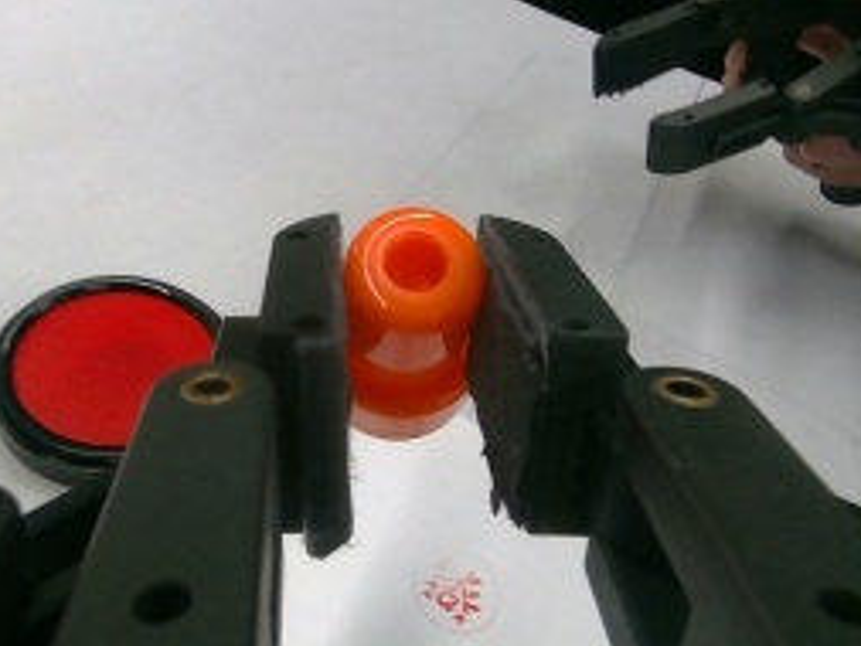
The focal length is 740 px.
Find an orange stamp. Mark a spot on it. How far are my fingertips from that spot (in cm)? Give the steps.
Where the fingertips would meet: at (390, 318), depth ≈ 10.8 cm
Orange stamp: at (413, 317), depth ≈ 10.1 cm
Forward = object depth - fingertip depth = 10.1 - 10.8 = -0.7 cm
Right of the fingertips ≈ 0.3 cm
Down from the fingertips ≈ 0.0 cm
Distance = √(forward² + right² + down²) = √((-0.7)² + 0.3² + 0.0²) = 0.8 cm
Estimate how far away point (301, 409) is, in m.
0.081
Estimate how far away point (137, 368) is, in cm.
20.7
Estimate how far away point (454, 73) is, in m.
0.386
